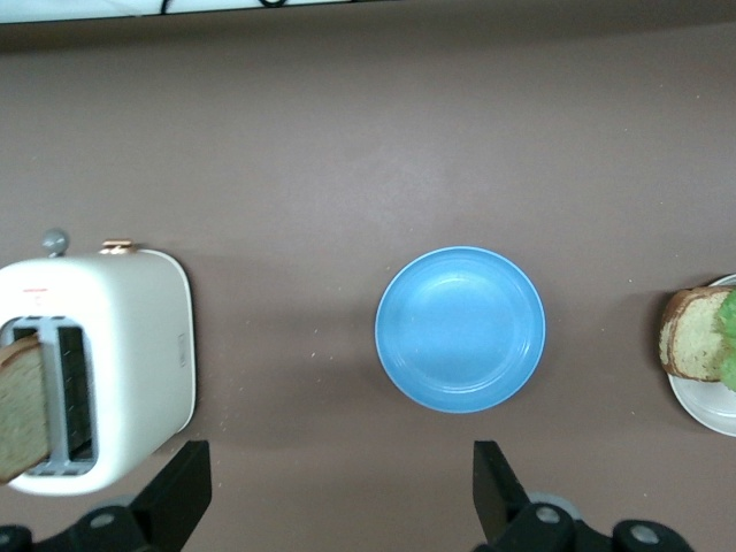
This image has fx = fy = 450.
Depth-wise, along the approach, the white toaster at pixel [104, 357] lies in front of the fingers by 0.23 metres.
The left-right offset of the white toaster at pixel [104, 357] with respect to the end effector is 0.23 metres to the left.
